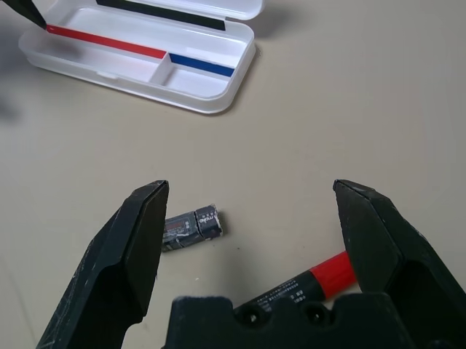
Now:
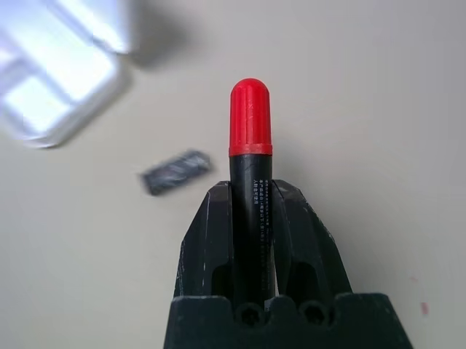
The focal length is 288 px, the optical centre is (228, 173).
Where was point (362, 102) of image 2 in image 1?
[422, 175]
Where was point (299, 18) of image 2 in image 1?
[350, 82]
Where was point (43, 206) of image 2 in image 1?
[44, 242]
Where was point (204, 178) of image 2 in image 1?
[221, 239]
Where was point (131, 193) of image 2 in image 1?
hidden
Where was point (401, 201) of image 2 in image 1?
out of view
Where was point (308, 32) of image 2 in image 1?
[359, 96]
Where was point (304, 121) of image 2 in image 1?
hidden
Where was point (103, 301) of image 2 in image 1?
out of view
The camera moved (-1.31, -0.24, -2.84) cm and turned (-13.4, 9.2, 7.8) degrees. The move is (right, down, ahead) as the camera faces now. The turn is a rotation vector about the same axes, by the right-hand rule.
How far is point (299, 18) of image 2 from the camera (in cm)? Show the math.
Same point in image 1: (350, 82)
Lens distortion: small
Without the rotation = (350, 82) rotated by (13.4, -9.2, -7.8) degrees = (290, -6)
Disparity in y = -6 − 18 = -24 px
Pixels from centre = -6 − 173 = -179 px
Depth = (focal length × move down − pixels from centre × move ahead) / disparity = (288 × (-0.24) − (-179) × (-2.84)) / (-24) = (-69.12 − 508.36) / (-24) = -577.48 / (-24) = 24.1 cm
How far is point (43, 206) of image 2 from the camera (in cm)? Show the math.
Same point in image 1: (44, 242)
Lens distortion: small
Without the rotation = (44, 242) rotated by (13.4, -9.2, -7.8) degrees = (-12, 207)
Disparity in x = -12 − 43 = -55 px
Pixels from centre = -12 − 228 = -240 px
Depth = (focal length × move right − pixels from centre × move ahead) / disparity = (288 × (-1.31) − (-240) × (-2.84)) / (-55) = (-377.28 − 681.6) / (-55) = -1058.88 / (-55) = 19.3 cm
